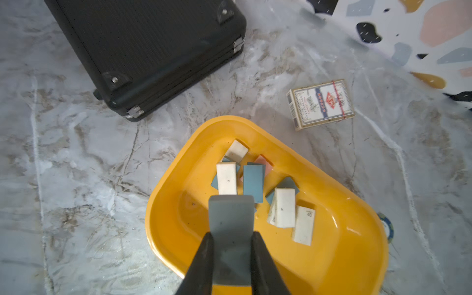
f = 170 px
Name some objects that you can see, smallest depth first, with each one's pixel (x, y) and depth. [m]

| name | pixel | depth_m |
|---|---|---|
| black briefcase | [138, 55] | 0.202 |
| white block | [285, 209] | 0.205 |
| white block | [226, 171] | 0.209 |
| yellow plastic bin | [347, 253] | 0.209 |
| blue block | [254, 174] | 0.209 |
| white block | [271, 219] | 0.213 |
| white block | [302, 233] | 0.221 |
| blue block | [287, 182] | 0.231 |
| white block | [237, 151] | 0.234 |
| poker chip | [388, 226] | 0.239 |
| playing card box | [310, 106] | 0.247 |

